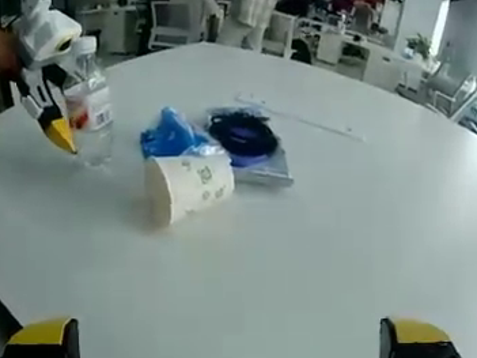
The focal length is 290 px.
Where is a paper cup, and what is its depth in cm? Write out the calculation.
Pixel: (185, 184)
Edge pixels: (188, 157), (191, 213)
Apparent size = √((191 − 188)² + (213 − 157)²) = 56 px
True size ≈ 5.8 cm
Distance from the camera = focal length × true size ÷ apparent size = 290 × 5.8 ÷ 56 = 30.0 cm
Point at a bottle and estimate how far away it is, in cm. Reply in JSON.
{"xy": [89, 98], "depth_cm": 30.2}
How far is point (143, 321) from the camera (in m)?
0.217
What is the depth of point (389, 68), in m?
2.429
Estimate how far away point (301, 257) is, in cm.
28.8
